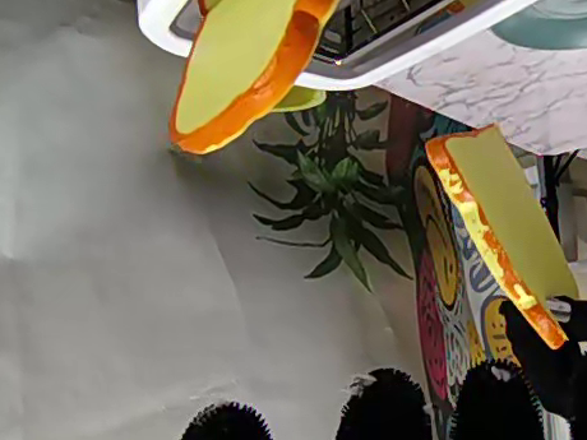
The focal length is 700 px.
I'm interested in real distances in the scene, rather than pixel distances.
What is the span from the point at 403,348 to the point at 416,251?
19.1 centimetres

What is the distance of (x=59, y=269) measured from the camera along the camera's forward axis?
870mm

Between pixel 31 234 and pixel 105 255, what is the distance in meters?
0.078

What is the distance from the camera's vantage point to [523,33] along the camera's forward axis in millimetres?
658

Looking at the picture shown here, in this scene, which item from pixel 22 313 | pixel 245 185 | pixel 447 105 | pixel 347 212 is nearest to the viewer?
pixel 22 313

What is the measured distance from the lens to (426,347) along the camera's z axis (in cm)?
117.4

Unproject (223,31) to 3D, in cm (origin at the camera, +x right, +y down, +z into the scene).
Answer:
(-2.5, -7.6, 30.3)

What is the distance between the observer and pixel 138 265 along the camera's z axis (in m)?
0.917

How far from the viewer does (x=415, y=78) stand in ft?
2.663

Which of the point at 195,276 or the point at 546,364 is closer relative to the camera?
the point at 546,364

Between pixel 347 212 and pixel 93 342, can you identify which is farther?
pixel 347 212

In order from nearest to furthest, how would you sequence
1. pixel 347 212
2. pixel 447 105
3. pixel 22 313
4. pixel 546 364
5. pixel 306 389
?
pixel 546 364 → pixel 22 313 → pixel 447 105 → pixel 306 389 → pixel 347 212

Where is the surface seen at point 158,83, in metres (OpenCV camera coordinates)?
(-0.164, -0.178, 1.010)

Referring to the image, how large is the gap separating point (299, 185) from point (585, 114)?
449 mm

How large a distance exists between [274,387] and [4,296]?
31.5cm

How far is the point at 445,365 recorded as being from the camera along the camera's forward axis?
1191 mm

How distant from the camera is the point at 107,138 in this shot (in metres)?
0.952

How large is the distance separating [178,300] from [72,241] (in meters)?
0.133

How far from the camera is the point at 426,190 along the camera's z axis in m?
1.318

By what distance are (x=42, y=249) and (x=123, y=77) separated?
24.8 centimetres

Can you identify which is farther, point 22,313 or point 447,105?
point 447,105

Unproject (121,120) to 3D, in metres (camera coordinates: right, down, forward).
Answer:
(-0.201, -0.122, 0.969)

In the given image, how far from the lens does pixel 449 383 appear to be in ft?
3.908
